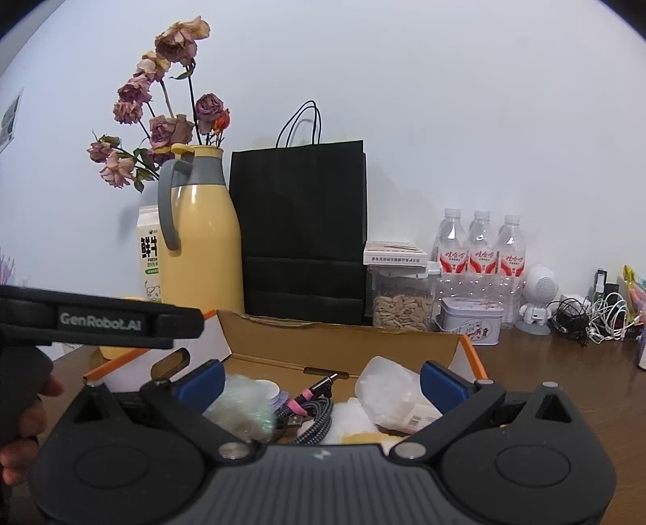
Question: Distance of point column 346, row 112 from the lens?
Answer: 0.54 m

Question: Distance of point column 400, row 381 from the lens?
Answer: 0.23 m

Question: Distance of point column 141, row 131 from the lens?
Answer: 0.63 m

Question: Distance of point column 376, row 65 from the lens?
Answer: 0.50 m

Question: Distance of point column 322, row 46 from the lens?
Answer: 0.50 m

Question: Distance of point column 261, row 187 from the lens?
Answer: 0.51 m

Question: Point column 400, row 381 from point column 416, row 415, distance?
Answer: 0.03 m

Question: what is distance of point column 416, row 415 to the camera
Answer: 0.21 m

